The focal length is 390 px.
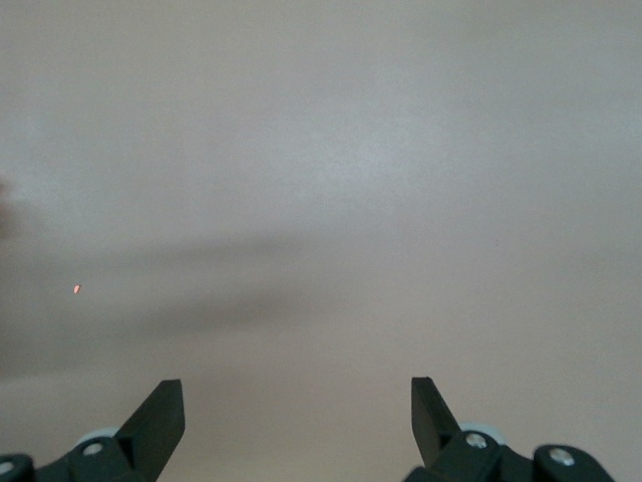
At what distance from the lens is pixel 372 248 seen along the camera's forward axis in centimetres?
60.5

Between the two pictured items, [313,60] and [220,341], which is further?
[220,341]

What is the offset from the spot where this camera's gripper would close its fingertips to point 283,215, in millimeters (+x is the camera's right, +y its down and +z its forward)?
(-50, -101, 429)

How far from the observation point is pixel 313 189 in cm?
59.0

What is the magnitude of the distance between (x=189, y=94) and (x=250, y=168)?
0.137m

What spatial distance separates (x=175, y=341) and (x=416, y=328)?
0.383 metres

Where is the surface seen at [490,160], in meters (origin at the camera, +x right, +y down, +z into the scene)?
(0.258, -0.127, 0.598)

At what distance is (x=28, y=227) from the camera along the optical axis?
22.64 inches

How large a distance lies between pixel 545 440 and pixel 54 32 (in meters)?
0.996

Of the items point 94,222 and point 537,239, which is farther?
point 537,239

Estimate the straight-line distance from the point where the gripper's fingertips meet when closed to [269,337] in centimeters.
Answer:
46.4

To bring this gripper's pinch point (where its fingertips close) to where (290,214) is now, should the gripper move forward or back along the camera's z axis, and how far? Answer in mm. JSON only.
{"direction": "forward", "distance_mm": 429}

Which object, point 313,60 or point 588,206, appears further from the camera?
point 588,206

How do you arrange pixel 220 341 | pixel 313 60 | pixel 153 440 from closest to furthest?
pixel 153 440, pixel 313 60, pixel 220 341

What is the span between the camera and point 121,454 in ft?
0.339

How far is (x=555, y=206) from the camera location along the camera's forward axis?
0.612 meters

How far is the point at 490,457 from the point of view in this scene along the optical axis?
9.7 cm

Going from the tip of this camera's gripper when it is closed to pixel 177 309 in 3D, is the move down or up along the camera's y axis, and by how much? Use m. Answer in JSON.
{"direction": "down", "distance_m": 0.044}

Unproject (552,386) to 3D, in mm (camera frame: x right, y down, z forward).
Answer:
(385, 242, 647)

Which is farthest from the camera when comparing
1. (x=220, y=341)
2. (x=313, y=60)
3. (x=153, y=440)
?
(x=220, y=341)

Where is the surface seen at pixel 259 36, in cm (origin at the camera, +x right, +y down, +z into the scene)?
(-9.3, -29.9, 56.0)

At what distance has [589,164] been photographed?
23.88 inches

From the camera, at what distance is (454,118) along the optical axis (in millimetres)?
588

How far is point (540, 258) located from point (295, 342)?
415 millimetres

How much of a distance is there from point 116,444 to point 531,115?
664 mm

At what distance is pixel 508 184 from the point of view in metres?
0.604

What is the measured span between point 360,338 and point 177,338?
28.9 cm
